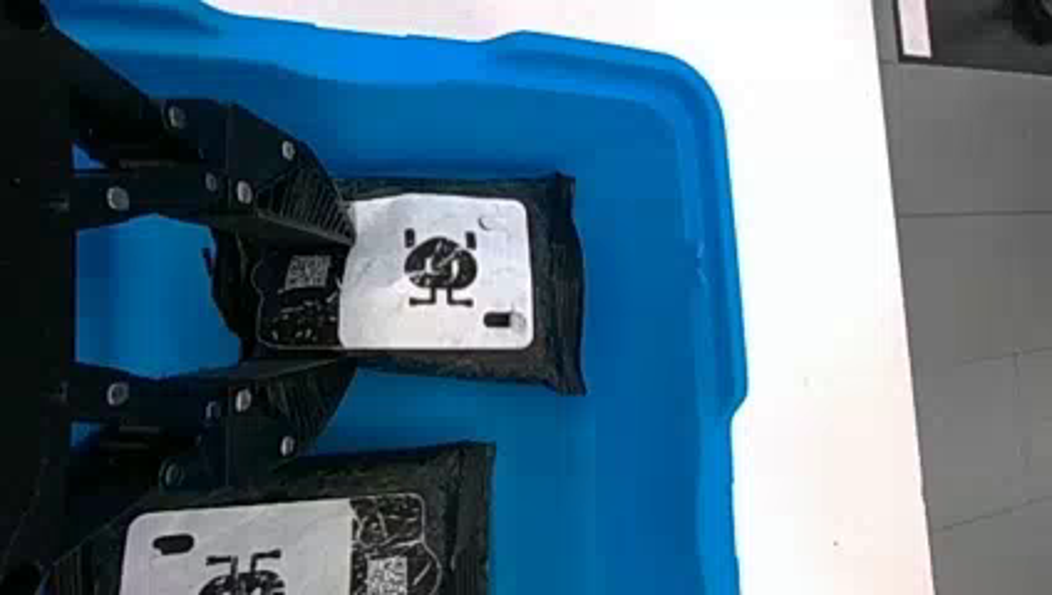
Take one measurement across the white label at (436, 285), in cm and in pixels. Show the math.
Real size ≈ 5.5 cm
Edges: (436, 197), (436, 348)
Size in pixels = 348 − 197 = 151 px
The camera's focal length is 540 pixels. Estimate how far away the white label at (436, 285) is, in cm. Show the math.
Depth = focal length × real size ÷ size in pixels = 540 × 5.5 ÷ 151 = 19.7 cm
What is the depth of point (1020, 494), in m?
1.45
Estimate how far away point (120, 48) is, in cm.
13.6
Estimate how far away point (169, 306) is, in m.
0.19
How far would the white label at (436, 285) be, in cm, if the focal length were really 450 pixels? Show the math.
Depth = focal length × real size ÷ size in pixels = 450 × 5.5 ÷ 151 = 16.4 cm
